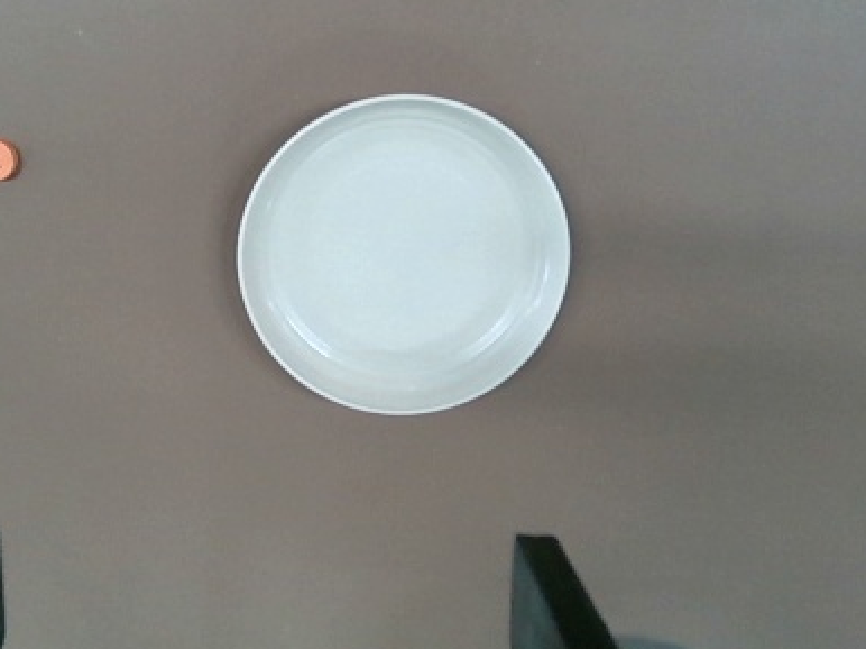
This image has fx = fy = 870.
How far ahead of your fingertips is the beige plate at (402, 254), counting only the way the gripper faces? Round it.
0.38 m.

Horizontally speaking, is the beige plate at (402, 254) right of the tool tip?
Yep.

